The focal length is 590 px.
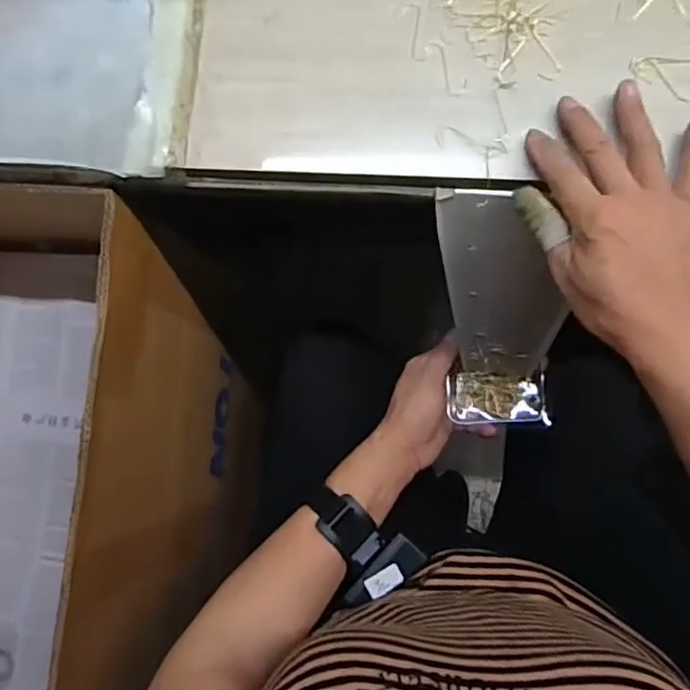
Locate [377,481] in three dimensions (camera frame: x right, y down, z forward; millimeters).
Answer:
(26, 108, 469)

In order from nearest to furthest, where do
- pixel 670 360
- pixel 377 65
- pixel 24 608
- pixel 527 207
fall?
pixel 670 360 → pixel 527 207 → pixel 377 65 → pixel 24 608

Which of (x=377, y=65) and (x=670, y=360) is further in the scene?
(x=377, y=65)

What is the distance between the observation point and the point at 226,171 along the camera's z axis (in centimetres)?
42.9

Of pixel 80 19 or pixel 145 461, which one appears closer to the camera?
pixel 80 19

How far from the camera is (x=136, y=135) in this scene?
1.424 ft

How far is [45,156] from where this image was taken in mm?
449

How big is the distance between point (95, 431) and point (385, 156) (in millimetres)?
290

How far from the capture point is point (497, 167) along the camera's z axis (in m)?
0.39

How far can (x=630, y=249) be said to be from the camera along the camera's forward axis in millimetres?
326

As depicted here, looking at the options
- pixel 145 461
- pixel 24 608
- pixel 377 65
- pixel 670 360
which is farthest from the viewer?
pixel 24 608

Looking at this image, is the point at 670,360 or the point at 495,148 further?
the point at 495,148

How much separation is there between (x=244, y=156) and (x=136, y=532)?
33.1cm

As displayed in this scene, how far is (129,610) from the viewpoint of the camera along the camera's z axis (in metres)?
0.51

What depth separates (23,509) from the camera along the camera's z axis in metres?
0.62

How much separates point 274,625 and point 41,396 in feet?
1.23

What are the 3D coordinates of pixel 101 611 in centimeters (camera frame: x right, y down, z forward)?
(-19.2, 21.0, 46.6)

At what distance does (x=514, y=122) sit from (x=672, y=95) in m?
0.10

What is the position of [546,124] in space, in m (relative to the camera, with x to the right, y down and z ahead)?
(0.130, -0.142, 0.382)

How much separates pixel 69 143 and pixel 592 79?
37.1cm

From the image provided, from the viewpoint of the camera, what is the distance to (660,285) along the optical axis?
327mm

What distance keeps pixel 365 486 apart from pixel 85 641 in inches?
9.43

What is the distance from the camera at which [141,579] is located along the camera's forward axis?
0.53 metres
